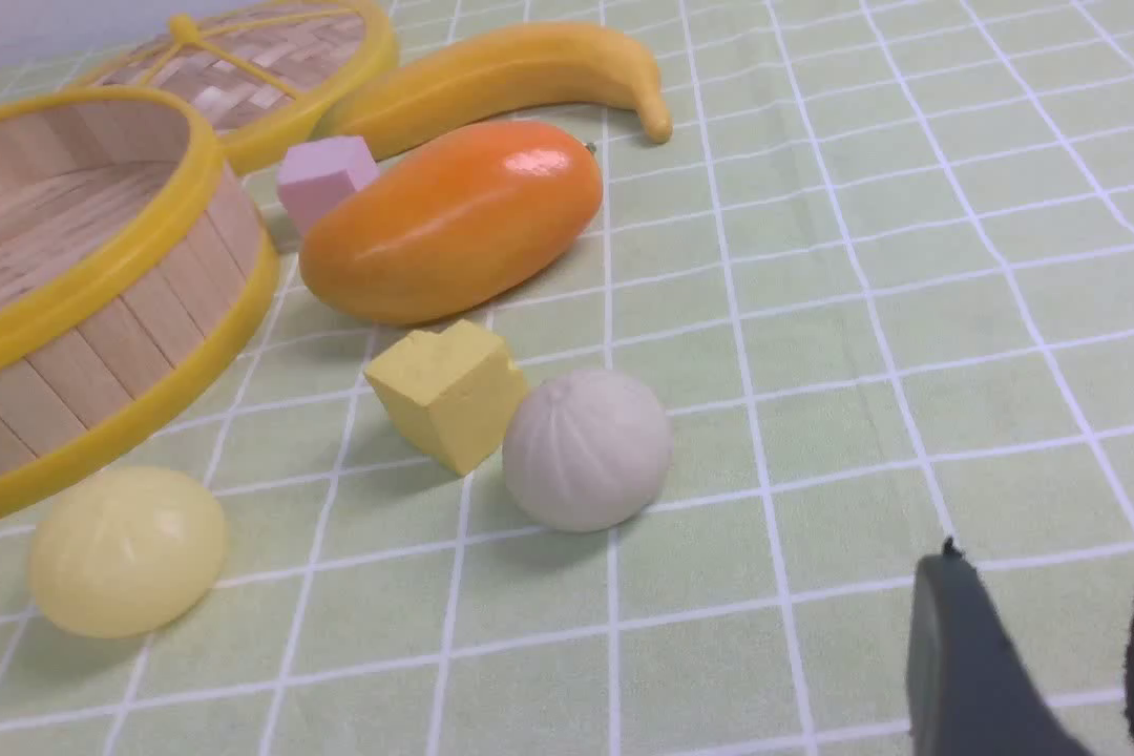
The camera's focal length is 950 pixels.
### Exchanging the pleated bun at (586,448) with the yellow bun at (128,551), does the pleated bun at (586,448) travel toward the image's right or left side?
left

### Would rotating the camera to the left push the yellow bun at (128,551) further from the centre of view?
no

